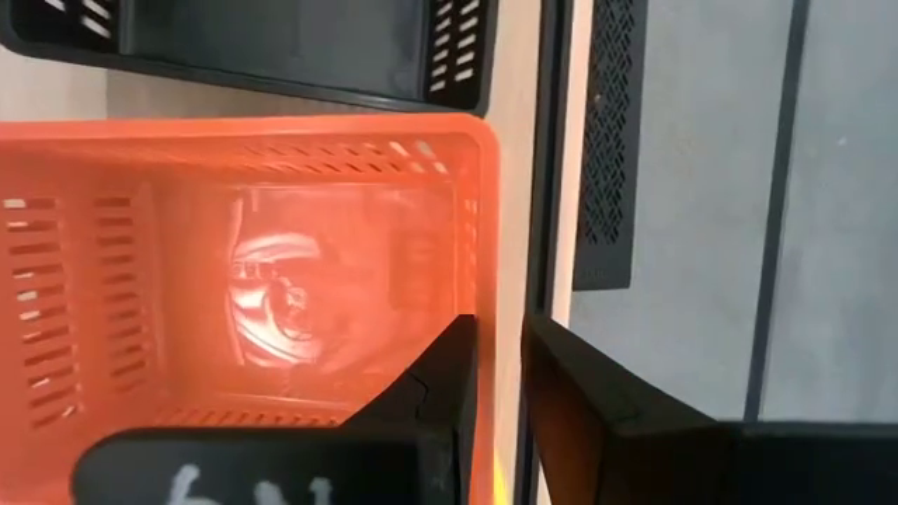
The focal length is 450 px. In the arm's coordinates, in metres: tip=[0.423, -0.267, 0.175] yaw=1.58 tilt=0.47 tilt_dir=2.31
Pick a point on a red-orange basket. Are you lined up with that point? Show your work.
Red-orange basket: pixel (247, 257)
Where the gripper would land: (412, 289)
Gap right in the image ≈ -0.063 m
Gap up in the image ≈ 0.013 m
Image right, in the arm's axes = (cos(yaw), sin(yaw)) = (cos(1.58), sin(1.58)) = (-0.009, 1.000)
Image up, in the arm's axes = (-sin(yaw), cos(yaw)) = (-1.000, -0.009)
Move = gap right * image right + gap up * image up = -0.063 * (-0.009, 1.000) + 0.013 * (-1.000, -0.009) = (-0.012, -0.063) m
Target = tip + move = (0.423, -0.267) + (-0.012, -0.063) = (0.411, -0.330) m
Distance to move = sqrt((-0.012)^2 + (-0.063)^2) = 0.064 m
Lined up (within 0.02 m)? 0.064 >= 0.02, so no
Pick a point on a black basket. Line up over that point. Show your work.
Black basket: pixel (394, 55)
Where the gripper would land: (412, 289)
Gap right in the image ≈ 0.005 m (measured in the arm's xy plane; from this camera angle, the point appears left of the landing spot)
Gap up in the image ≈ 0.112 m
Image right, in the arm's axes = (cos(yaw), sin(yaw)) = (cos(1.58), sin(1.58)) = (-0.009, 1.000)
Image up, in the arm's axes = (-sin(yaw), cos(yaw)) = (-1.000, -0.009)
Move = gap right * image right + gap up * image up = 0.005 * (-0.009, 1.000) + 0.112 * (-1.000, -0.009) = (-0.112, 0.004) m
Target = tip + move = (0.423, -0.267) + (-0.112, 0.004) = (0.311, -0.263) m
Distance to move = sqrt((-0.112)^2 + 0.004^2) = 0.112 m
Already lined up (within 0.02 m)? 0.112 >= 0.02, so no
